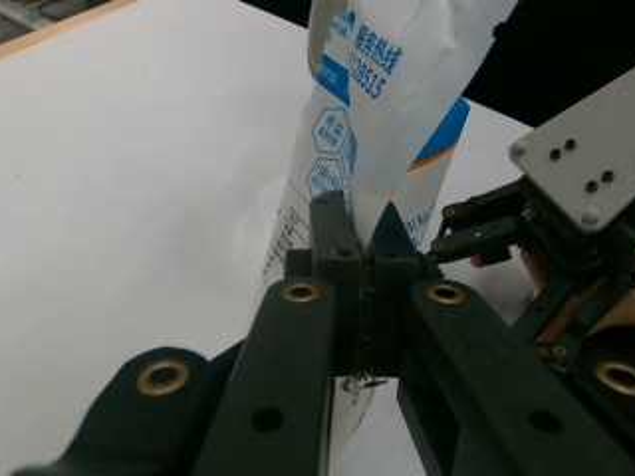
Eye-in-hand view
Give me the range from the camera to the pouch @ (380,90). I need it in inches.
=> Roughly 3.7 in from the viewpoint.
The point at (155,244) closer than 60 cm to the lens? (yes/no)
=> yes
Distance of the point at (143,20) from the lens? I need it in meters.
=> It's roughly 0.472 m from the lens.
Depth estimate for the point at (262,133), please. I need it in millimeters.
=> Estimated at 389 mm.
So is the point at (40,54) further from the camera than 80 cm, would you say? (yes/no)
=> no
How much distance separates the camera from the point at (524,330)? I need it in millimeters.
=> 217 mm or so.
